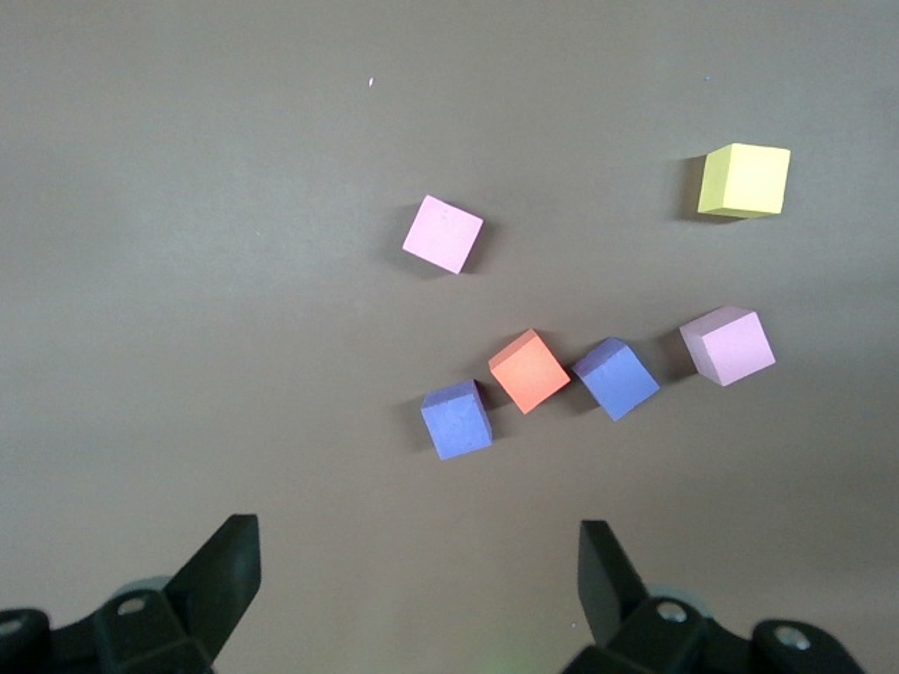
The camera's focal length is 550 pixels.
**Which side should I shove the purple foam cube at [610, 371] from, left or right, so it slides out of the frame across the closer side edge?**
left

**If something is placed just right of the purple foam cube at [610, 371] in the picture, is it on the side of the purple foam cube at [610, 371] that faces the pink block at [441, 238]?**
no

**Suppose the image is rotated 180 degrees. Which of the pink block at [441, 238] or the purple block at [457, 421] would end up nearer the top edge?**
the purple block

